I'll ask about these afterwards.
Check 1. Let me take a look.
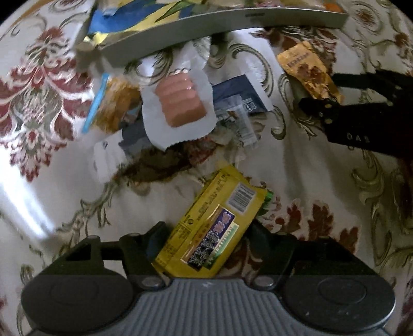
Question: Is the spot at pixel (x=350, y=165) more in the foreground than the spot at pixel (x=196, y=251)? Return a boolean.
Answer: false

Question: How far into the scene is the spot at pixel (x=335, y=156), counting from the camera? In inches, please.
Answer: 6.8 inches

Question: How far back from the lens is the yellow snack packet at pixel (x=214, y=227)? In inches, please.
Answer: 5.7 inches

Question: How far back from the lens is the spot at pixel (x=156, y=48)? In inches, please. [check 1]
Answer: 6.6 inches

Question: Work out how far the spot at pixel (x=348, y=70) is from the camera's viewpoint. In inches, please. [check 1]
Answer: 6.9 inches

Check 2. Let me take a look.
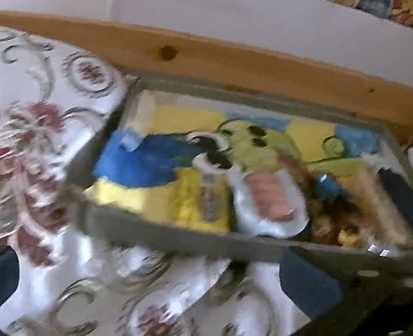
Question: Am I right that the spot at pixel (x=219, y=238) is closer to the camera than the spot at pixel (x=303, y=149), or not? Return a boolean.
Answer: true

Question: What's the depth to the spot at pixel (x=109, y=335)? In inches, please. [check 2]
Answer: 10.9 inches

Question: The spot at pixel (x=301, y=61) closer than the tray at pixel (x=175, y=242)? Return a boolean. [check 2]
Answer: false

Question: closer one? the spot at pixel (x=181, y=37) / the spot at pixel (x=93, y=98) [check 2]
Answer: the spot at pixel (x=93, y=98)

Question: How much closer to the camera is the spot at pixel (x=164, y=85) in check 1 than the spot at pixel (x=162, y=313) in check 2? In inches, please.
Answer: 6.1 inches

